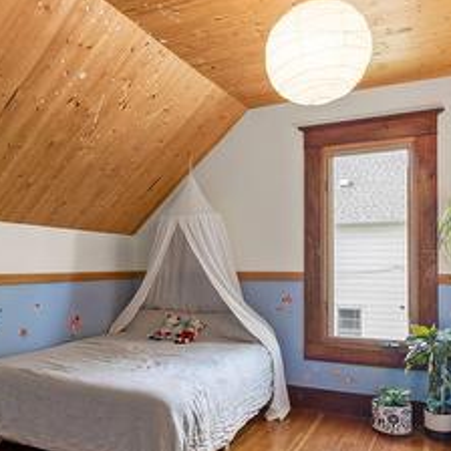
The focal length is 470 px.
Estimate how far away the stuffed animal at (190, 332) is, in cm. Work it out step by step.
Endpoints: (177, 327), (203, 327)
Real size ≈ 21.4 cm
Apparent size = 203 - 177 = 26 px
Distance = focal length · real size / apparent size = 470 · 21.4 / 26 = 386.8 cm
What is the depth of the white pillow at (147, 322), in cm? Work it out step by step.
Endpoints: (121, 335), (167, 311)
Real size ≈ 45.4 cm
Apparent size = √((167 - 121)² + (335 - 311)²) = 52 px
Distance = focal length · real size / apparent size = 470 · 45.4 / 52 = 410.3 cm
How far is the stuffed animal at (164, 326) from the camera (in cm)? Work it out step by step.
Endpoints: (174, 313), (153, 340)
Real size ≈ 28.8 cm
Apparent size = √((174 - 153)² + (340 - 313)²) = 34 px
Distance = focal length · real size / apparent size = 470 · 28.8 / 34 = 398.1 cm
